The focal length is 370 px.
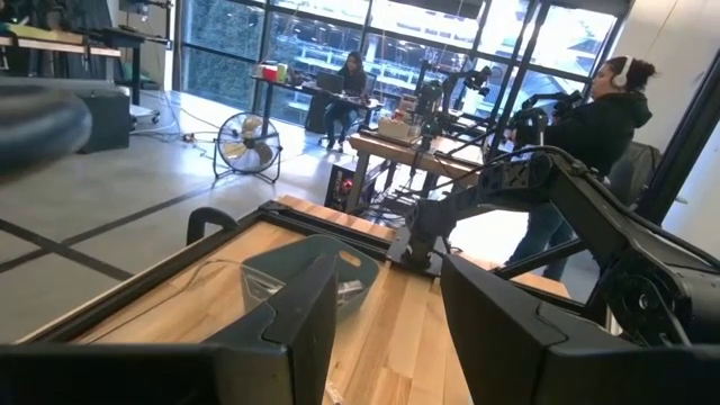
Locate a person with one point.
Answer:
(585, 128)

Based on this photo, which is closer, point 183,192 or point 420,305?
point 420,305

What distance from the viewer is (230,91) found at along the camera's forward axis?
5006 millimetres

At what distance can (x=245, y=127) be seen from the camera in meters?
3.600

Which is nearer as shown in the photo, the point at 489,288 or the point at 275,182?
the point at 489,288

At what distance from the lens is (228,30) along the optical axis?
4.780 metres

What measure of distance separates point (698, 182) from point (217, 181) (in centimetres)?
458.7

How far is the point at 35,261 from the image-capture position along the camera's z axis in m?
1.789

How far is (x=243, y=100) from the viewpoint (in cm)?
499.0

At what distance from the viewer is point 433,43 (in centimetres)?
411.7

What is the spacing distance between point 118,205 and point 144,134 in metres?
1.864

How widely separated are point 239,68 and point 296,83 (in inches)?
47.11

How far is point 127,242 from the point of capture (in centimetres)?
212.3

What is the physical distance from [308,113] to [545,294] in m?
4.266

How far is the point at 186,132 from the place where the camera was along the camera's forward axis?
4.248 meters

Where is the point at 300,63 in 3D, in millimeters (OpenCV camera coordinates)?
(-785, -1821, 4646)

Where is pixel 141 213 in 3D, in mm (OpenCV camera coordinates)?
(-1518, 50, 2482)

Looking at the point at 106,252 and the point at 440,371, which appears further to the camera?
the point at 106,252
